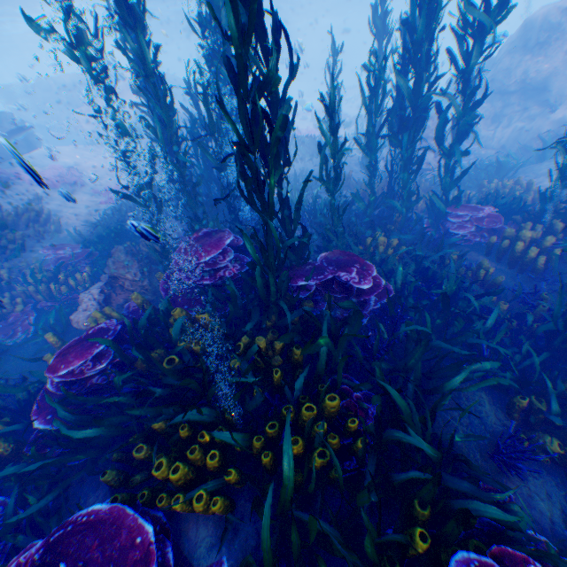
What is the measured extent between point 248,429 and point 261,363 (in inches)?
29.2

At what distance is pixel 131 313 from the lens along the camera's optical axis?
557cm

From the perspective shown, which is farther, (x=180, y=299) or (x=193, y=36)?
(x=193, y=36)

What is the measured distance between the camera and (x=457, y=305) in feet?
15.7

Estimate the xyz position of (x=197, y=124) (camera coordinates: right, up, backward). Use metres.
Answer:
(-2.24, 4.12, -7.35)

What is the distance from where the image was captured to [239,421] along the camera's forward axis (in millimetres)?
3314

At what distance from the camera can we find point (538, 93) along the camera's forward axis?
12992mm

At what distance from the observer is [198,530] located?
2.74 meters

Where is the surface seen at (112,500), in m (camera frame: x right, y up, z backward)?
(-1.62, -2.05, -2.68)

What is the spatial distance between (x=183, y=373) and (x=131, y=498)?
1279mm

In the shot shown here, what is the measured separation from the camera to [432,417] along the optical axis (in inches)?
121

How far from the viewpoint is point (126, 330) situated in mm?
4496

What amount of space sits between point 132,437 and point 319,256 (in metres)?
3.63

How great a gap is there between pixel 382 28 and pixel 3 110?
31.3m

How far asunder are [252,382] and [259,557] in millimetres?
1505

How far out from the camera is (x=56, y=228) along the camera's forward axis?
9961 mm

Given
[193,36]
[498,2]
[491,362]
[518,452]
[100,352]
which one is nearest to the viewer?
[518,452]

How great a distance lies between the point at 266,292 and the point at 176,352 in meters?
1.52

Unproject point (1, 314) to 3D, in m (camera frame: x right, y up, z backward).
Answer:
(-6.64, -0.74, -6.68)

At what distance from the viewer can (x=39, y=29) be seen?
3.92 metres

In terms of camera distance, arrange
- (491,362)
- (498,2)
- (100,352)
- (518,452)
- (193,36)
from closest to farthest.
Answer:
1. (518,452)
2. (491,362)
3. (100,352)
4. (498,2)
5. (193,36)

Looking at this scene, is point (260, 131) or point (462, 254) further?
point (462, 254)
